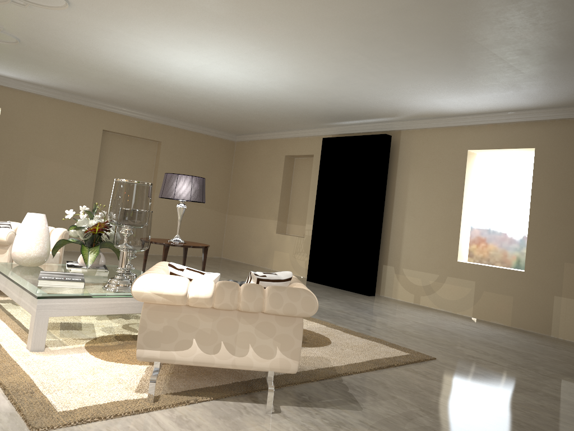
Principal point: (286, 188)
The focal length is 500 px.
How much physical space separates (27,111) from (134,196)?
16.8ft

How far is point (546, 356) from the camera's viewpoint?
408 centimetres

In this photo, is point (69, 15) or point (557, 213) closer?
point (69, 15)

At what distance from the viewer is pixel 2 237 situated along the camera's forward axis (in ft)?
12.3

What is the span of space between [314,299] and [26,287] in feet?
11.3

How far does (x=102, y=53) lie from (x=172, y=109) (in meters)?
2.56

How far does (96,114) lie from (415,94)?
5.02 meters

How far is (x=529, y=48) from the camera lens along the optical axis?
12.4 feet

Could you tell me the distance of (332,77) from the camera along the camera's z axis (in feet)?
16.7

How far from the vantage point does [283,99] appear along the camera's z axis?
20.6ft

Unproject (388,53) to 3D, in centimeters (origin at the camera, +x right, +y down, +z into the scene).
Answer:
(86, -115, 423)

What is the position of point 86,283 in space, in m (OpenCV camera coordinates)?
(-1.86, 0.88, 4.60)

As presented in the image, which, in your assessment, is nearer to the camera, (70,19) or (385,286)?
(70,19)

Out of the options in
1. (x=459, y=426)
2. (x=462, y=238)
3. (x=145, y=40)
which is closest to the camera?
(x=459, y=426)

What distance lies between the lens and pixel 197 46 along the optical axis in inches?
182

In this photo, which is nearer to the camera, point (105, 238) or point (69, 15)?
point (105, 238)

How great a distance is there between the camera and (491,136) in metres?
5.77

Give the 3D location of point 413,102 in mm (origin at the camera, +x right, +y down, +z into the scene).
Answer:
(1450, -990, 5692)

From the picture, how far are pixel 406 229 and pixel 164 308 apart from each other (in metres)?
4.72

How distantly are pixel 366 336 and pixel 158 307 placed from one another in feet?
7.18

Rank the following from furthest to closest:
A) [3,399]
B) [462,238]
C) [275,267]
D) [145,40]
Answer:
[275,267], [462,238], [145,40], [3,399]

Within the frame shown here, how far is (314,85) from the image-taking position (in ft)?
18.0

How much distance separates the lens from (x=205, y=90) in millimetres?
6303
